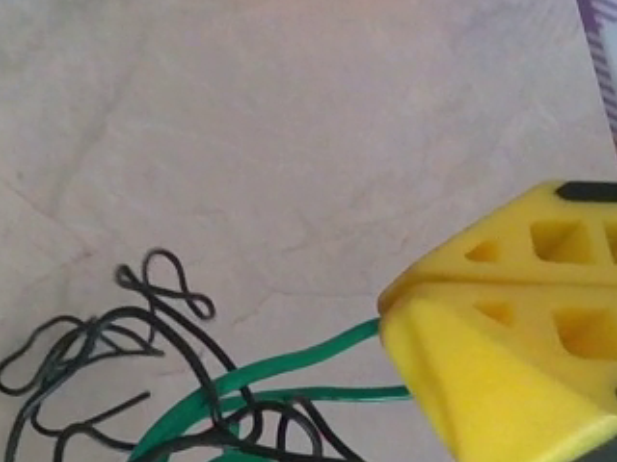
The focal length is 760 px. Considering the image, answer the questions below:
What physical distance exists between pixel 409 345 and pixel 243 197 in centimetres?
15.8

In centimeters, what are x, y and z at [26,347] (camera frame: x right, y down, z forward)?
(-7.9, 3.3, 20.4)

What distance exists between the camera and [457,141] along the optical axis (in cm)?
41.5

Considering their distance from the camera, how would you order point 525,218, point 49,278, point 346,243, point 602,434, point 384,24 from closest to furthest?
1. point 602,434
2. point 525,218
3. point 49,278
4. point 346,243
5. point 384,24

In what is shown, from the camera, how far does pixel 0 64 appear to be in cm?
21.4

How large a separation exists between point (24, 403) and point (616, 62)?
23.29 inches

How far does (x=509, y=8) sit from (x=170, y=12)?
0.291 metres

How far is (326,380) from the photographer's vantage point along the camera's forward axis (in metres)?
0.299

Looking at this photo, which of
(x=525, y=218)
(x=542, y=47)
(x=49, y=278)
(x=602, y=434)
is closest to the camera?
(x=602, y=434)

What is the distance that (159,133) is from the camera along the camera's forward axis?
0.841 feet

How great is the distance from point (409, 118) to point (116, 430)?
224 mm

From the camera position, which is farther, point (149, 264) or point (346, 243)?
point (346, 243)

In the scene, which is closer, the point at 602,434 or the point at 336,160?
the point at 602,434

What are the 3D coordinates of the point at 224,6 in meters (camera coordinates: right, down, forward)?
(-0.033, -0.086, 0.294)

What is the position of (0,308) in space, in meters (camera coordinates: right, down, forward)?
(-0.085, 0.022, 0.200)

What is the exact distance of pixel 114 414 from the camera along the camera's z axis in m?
0.222

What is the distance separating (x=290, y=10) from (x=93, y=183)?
0.135 meters

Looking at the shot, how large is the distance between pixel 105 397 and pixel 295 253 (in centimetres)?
10.5

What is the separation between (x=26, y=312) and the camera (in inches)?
8.11

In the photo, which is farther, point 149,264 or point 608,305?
point 149,264

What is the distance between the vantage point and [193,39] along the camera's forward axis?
27.8 cm

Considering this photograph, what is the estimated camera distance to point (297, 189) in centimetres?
30.7

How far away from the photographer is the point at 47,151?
22.1 cm
